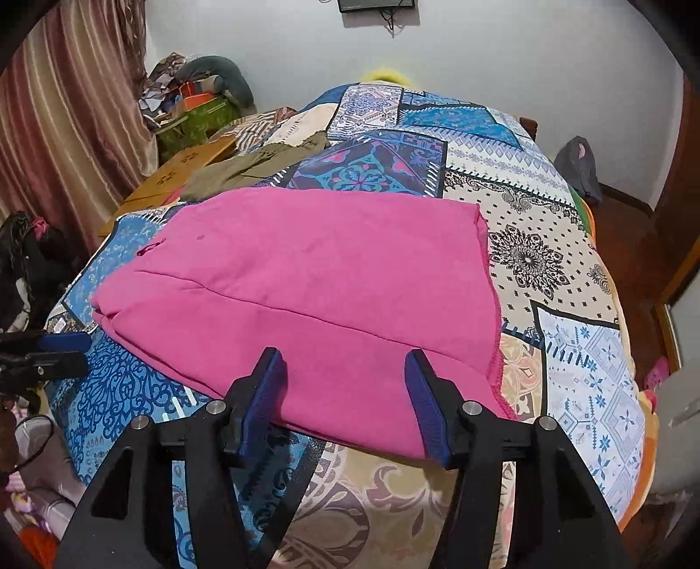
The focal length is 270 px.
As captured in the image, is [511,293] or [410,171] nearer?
[511,293]

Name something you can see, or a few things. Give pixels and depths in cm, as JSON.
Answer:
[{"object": "pants", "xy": [305, 306], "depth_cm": 14.1}]

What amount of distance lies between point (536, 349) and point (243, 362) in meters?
0.197

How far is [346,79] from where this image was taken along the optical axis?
1246 millimetres

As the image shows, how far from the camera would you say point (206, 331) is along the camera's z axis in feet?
0.427

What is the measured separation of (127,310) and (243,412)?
0.129 metres

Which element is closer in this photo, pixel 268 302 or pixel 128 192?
pixel 268 302

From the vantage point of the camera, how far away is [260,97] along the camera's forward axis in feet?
4.712

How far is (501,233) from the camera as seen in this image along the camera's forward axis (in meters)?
0.266

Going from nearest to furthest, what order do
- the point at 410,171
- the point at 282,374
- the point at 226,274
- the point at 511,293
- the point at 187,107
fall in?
the point at 282,374 < the point at 226,274 < the point at 511,293 < the point at 410,171 < the point at 187,107

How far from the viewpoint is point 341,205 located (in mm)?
204

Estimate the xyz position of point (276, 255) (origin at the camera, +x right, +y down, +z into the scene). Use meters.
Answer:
(-0.041, -0.022, 0.167)

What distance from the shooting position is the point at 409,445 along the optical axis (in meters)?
0.094

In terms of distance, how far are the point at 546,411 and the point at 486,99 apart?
1663mm

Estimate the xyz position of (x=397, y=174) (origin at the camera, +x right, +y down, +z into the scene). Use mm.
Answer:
(74, -156, 333)

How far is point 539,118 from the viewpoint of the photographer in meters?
1.018

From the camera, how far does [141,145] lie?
49.23 inches

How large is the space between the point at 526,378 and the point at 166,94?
7.276 ft
